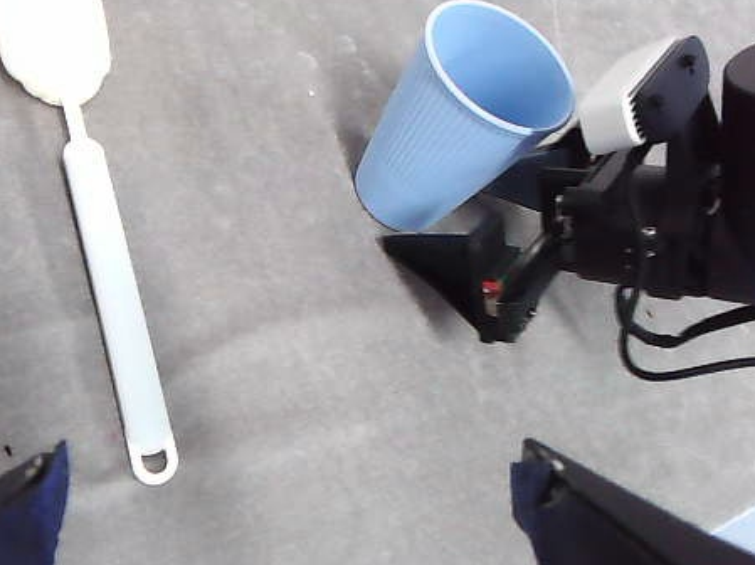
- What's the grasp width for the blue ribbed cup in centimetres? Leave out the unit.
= 7.2
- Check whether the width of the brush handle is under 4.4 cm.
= yes
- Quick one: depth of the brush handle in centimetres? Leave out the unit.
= 32.5
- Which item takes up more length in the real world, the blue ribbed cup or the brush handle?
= brush handle
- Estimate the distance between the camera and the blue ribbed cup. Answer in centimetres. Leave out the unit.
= 40.9
